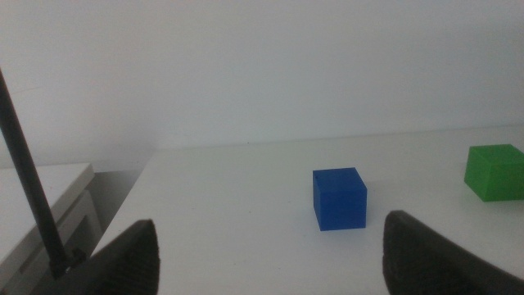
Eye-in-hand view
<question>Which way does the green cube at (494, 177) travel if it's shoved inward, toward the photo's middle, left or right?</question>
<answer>left</answer>
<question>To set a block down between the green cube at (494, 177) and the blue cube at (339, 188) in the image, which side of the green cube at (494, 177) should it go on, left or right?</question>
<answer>left</answer>
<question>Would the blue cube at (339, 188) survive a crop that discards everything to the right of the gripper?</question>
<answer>no</answer>
